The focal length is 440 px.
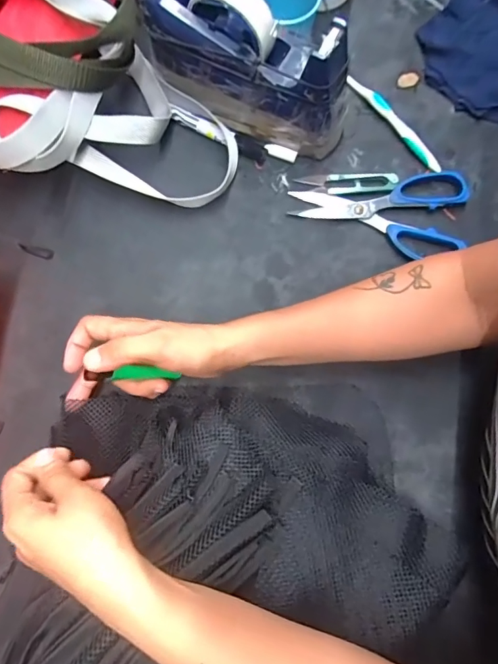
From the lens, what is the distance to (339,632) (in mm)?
334

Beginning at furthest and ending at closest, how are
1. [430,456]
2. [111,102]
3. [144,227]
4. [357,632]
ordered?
1. [111,102]
2. [144,227]
3. [430,456]
4. [357,632]

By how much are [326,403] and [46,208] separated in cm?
33.9

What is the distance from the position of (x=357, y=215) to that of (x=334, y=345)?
6.16 inches

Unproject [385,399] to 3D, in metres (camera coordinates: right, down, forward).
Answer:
(0.126, 0.061, 0.409)

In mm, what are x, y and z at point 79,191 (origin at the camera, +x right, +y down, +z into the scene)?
(-170, -142, 439)

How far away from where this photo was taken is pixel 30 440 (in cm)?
39.6

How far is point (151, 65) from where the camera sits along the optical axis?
1.513ft

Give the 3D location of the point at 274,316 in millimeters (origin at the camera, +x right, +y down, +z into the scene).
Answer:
(20, -13, 355)

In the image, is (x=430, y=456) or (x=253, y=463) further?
(x=430, y=456)

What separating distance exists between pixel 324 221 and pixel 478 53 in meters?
0.262

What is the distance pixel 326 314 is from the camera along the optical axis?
1.138 ft

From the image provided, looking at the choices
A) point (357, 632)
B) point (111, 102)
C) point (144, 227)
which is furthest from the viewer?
point (111, 102)

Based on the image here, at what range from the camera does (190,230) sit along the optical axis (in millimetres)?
443

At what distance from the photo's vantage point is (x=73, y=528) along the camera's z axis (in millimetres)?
280

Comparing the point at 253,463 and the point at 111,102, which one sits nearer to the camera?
the point at 253,463

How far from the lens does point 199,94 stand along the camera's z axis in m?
0.437

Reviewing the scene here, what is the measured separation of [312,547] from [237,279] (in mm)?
242

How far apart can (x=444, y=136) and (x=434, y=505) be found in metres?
0.366

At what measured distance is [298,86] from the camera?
1.241 feet

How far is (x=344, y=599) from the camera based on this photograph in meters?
0.341

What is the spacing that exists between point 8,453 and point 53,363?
0.280ft
